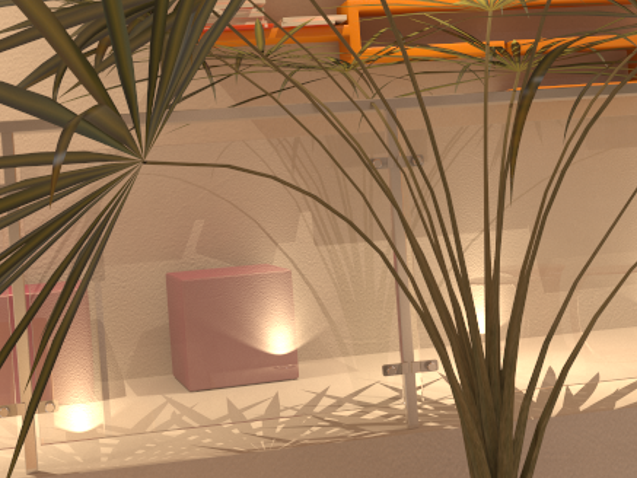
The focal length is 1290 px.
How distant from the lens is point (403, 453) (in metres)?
3.47

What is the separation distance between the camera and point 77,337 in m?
3.34

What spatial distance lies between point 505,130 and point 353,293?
23.7 inches

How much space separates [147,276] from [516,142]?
2.02 m

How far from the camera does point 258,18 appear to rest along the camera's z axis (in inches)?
180

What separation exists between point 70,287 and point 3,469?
1.65 metres

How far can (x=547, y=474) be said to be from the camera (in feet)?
11.6

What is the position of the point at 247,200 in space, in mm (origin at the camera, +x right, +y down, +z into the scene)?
(-186, -102, 3399)

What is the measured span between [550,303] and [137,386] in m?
1.13

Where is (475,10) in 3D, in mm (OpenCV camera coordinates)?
(605, -876, 4909)

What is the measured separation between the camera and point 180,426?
3.40 metres

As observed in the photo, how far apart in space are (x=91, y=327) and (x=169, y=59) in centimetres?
179

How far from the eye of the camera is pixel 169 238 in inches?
133

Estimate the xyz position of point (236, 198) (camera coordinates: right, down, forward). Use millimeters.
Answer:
(-212, -106, 3394)

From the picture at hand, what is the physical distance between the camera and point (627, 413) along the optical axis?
140 inches

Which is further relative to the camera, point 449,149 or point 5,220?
point 449,149

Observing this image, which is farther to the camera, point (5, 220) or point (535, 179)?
point (535, 179)

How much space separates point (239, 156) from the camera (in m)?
3.39

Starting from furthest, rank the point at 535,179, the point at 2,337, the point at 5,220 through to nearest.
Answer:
the point at 535,179 > the point at 2,337 > the point at 5,220

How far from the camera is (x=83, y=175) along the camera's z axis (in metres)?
1.75

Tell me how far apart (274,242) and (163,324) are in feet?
1.16

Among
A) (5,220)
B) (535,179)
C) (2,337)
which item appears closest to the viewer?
(5,220)
